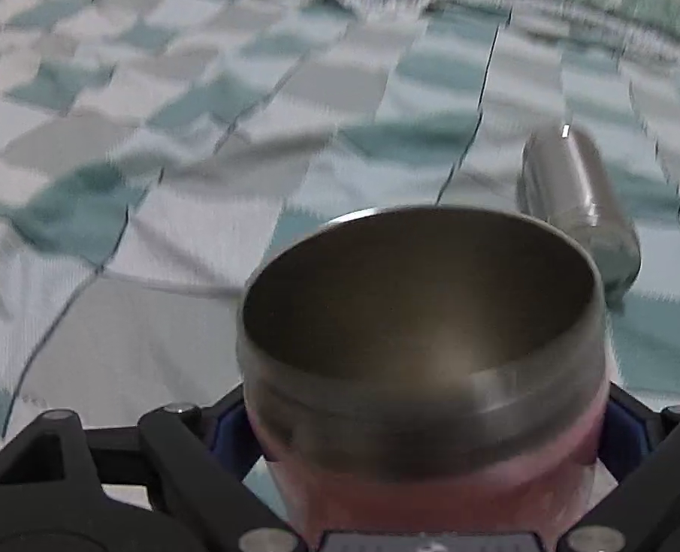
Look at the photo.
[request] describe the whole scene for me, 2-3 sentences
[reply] A black gripper is around a round, open-topped container with a metallic rim and a pinkish lower body. Behind it to the right, a small silvery cylinder lies on its side. Both are over a wrinkled cloth patterned with teal, grey and white patches.
[request] what depth is the spot at (x=191, y=279) at
In metres, please. Format: JSON
[reply] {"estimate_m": 0.297}
[request] Which has more distance from the camera: the spot at (x=575, y=60) or the point @ (x=576, y=206)? Format: JSON
[reply] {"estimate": "spot at (x=575, y=60)"}
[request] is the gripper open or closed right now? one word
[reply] Open
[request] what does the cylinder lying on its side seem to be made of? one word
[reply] Metal
